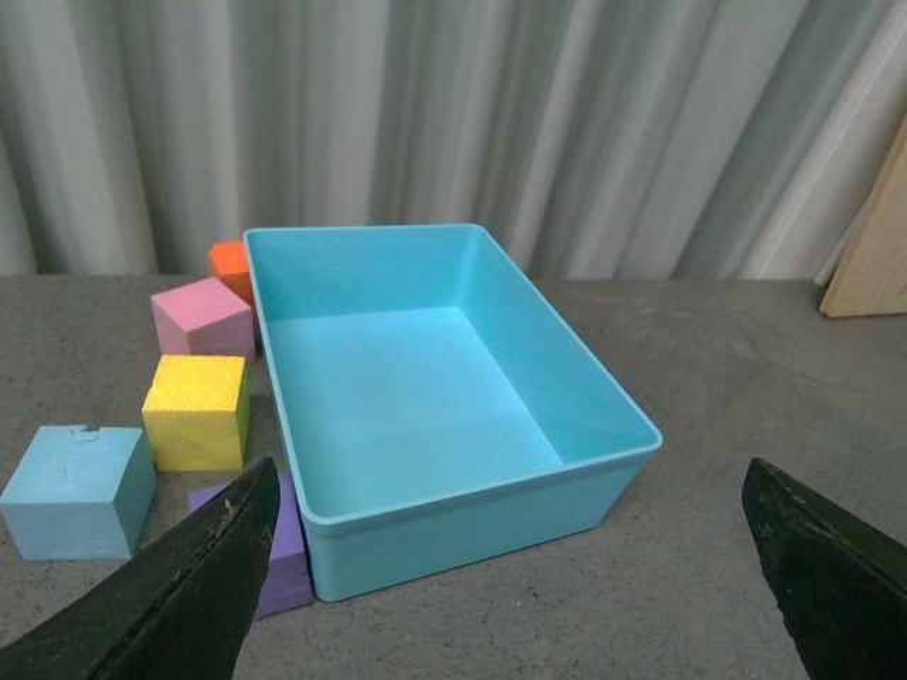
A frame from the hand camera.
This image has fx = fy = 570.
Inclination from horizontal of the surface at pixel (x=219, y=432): 88 degrees
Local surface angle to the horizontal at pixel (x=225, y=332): 90 degrees
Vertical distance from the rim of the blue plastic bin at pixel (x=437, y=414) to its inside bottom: 10.1 centimetres
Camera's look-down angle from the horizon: 34 degrees
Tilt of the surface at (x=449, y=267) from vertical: 3 degrees
